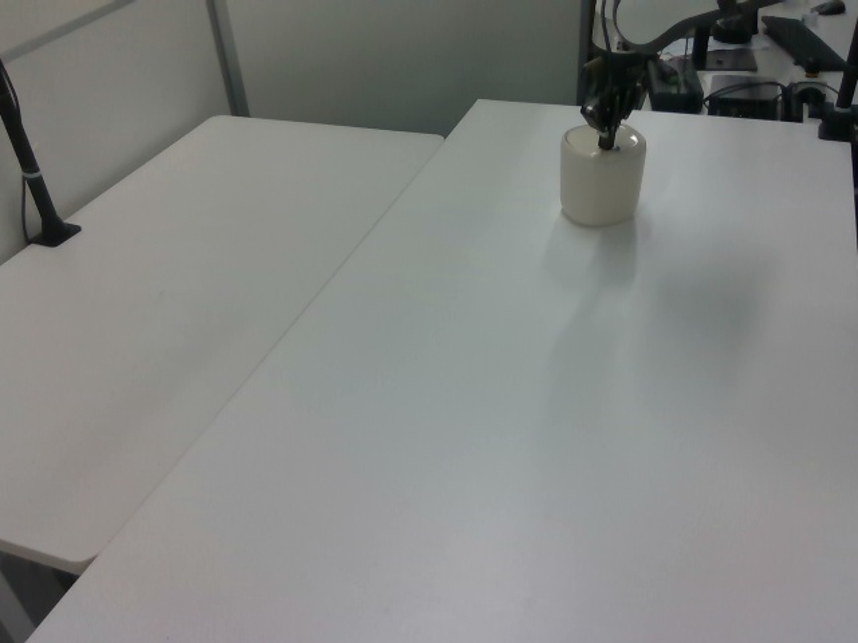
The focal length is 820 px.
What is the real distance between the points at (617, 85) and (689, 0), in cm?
24.4
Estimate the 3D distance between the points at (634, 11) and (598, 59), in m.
0.19
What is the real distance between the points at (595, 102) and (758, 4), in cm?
33.2
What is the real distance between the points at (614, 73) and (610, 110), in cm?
7.5
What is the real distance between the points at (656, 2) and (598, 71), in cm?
22.4
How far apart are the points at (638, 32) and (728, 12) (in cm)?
11.3
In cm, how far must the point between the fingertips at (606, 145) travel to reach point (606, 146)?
1.3
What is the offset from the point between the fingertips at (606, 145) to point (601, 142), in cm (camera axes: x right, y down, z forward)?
-1.1, -0.2, -1.2
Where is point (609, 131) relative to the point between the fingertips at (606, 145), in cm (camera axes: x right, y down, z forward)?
-0.2, -1.5, -3.1
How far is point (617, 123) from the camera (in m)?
1.31
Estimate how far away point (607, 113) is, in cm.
129.6
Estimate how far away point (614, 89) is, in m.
1.26
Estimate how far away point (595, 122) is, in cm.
127.2
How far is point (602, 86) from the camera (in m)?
1.24
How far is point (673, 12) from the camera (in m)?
1.01
